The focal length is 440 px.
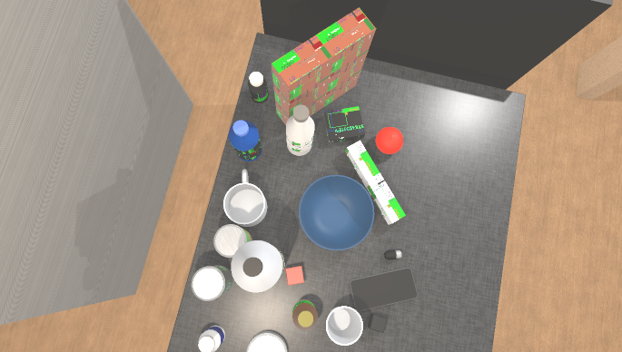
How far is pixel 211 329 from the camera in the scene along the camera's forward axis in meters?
0.91

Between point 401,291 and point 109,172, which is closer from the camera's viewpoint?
point 401,291

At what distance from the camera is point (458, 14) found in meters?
0.97

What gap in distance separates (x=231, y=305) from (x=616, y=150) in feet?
5.93

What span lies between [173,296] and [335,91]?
114.0 cm

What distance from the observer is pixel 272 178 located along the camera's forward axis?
1034 mm

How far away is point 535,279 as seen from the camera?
1798mm

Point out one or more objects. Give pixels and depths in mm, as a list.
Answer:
- box (322, 65): 804 mm
- bottle (212, 339): 869 mm

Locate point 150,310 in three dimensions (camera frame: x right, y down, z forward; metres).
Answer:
(-0.617, 0.517, 1.718)

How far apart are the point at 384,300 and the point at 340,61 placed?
526 millimetres

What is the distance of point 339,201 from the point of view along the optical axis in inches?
40.39

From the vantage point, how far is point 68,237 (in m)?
1.12

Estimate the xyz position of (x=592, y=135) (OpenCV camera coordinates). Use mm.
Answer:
(1224, -176, 1922)

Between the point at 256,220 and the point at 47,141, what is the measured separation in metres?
0.47

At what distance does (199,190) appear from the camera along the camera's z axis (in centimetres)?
180.9

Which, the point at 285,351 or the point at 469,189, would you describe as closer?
the point at 285,351

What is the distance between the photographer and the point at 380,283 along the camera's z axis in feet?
3.25

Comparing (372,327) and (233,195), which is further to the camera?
(233,195)
